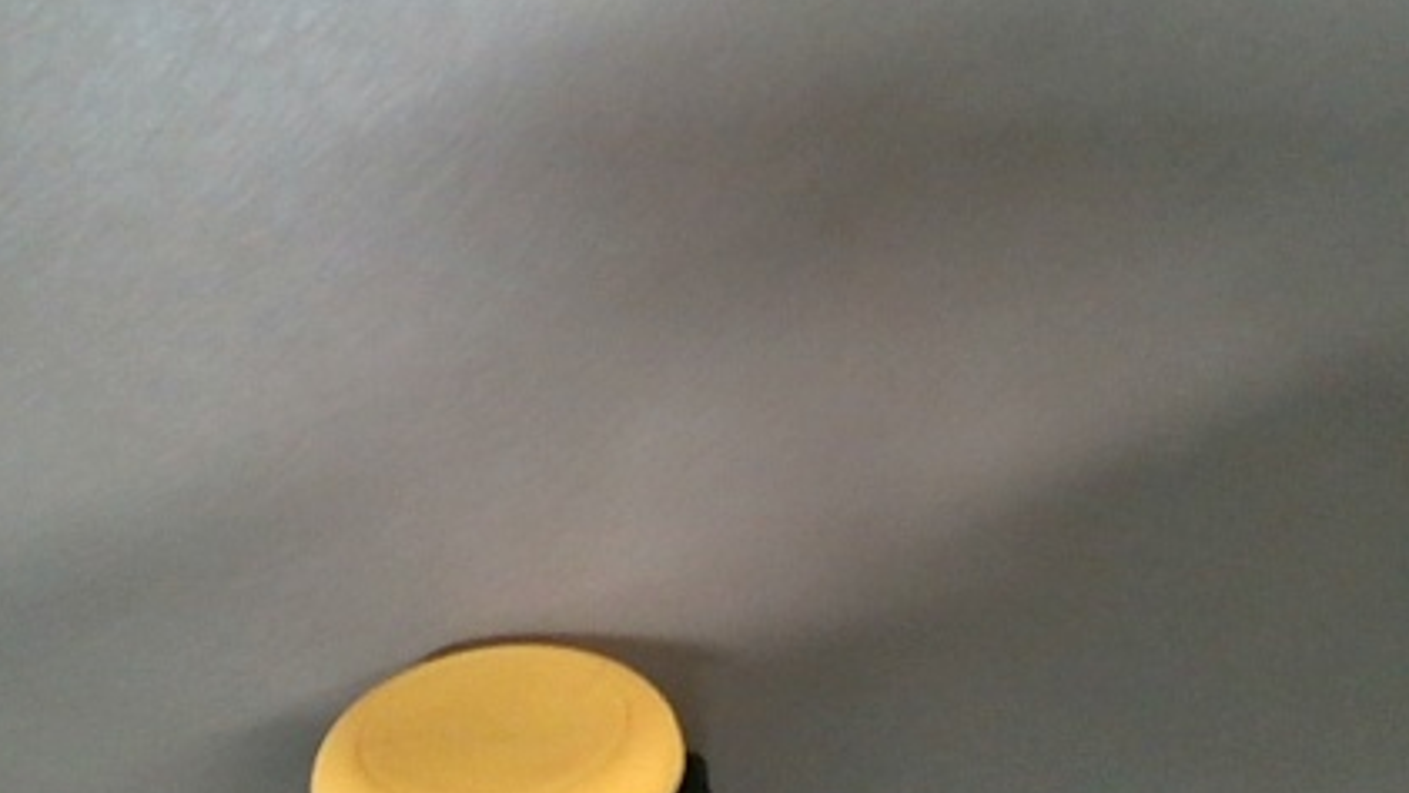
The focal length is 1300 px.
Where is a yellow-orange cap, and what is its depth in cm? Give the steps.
Pixel: (496, 771)
Endpoints: (316, 771), (681, 771)
Size in pixels = 681 - 316 = 365 px
Actual size ≈ 3.8 cm
Distance from the camera = focal length * actual size / size in pixels = 1300 * 3.8 / 365 = 13.5 cm
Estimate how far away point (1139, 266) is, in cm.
13.8
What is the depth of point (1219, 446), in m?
0.143
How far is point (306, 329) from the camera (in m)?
0.150
